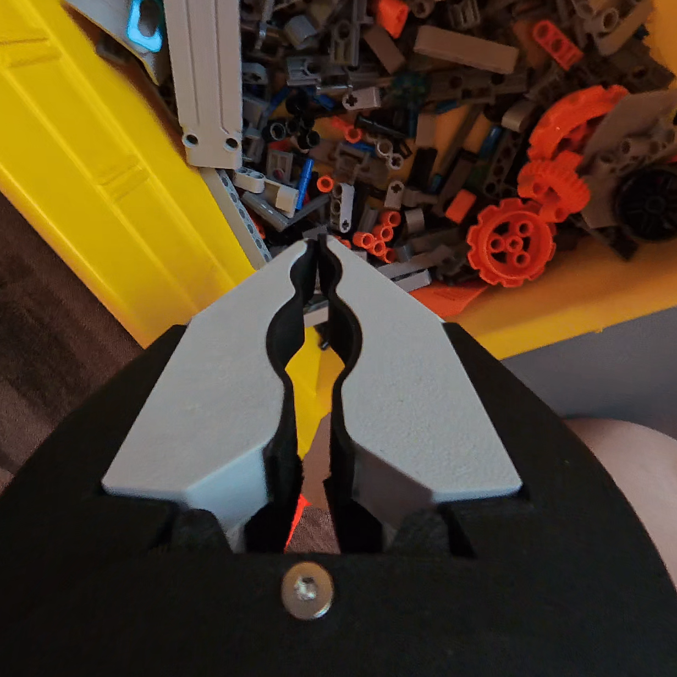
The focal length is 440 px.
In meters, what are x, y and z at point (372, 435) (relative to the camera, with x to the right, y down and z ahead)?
(0.005, 0.015, 0.075)

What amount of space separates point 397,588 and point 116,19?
182 millimetres

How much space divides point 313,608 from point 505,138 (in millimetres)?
188

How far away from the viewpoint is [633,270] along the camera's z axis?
189mm

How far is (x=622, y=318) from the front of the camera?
191 millimetres

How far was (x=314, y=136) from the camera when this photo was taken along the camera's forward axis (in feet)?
0.610

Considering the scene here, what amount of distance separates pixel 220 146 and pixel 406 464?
0.152 metres

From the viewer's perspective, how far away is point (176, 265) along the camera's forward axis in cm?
16.3

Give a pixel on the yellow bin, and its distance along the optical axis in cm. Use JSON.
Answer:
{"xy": [33, 50], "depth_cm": 12.5}

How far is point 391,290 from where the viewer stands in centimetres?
10.7

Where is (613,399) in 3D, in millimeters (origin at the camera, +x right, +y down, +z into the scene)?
(170, 34, 289)

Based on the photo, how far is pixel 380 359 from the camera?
88 millimetres

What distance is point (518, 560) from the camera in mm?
61

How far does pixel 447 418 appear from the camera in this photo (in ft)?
0.256

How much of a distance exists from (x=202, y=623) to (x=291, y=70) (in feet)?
0.561
